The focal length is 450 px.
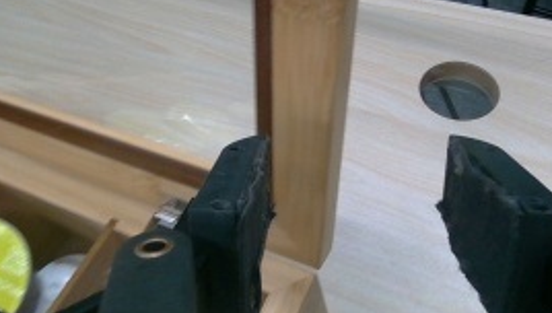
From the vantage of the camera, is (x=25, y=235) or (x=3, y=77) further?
(x=3, y=77)

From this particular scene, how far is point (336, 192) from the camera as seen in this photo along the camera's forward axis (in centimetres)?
14.5

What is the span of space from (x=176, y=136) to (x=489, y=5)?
1.198m

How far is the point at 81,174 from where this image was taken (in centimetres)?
18.9

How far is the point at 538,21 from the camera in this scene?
0.978 feet

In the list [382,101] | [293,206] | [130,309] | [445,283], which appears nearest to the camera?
[130,309]

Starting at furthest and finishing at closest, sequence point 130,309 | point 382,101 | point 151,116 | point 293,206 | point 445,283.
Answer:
1. point 151,116
2. point 382,101
3. point 445,283
4. point 293,206
5. point 130,309

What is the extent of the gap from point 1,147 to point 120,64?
5.70 inches

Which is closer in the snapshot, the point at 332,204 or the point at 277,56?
the point at 277,56

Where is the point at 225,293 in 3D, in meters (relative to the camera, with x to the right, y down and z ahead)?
(-0.008, 0.023, 0.076)

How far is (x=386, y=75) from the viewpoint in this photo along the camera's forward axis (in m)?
0.293

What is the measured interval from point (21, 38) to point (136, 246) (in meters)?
0.371

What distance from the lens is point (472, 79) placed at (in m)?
0.288

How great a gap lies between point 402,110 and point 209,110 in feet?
0.413

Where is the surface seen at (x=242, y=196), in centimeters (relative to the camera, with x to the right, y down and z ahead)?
(-0.5, 0.7, 7.6)

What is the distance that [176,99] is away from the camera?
310mm

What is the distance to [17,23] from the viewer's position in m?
0.386

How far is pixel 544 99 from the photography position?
262mm

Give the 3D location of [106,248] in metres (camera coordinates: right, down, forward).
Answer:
(-0.062, 0.034, 0.174)

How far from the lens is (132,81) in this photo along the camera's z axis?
0.327 meters

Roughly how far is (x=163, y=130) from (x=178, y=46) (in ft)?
0.259

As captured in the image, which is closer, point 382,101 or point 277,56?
point 277,56

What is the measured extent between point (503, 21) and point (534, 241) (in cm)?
28.8
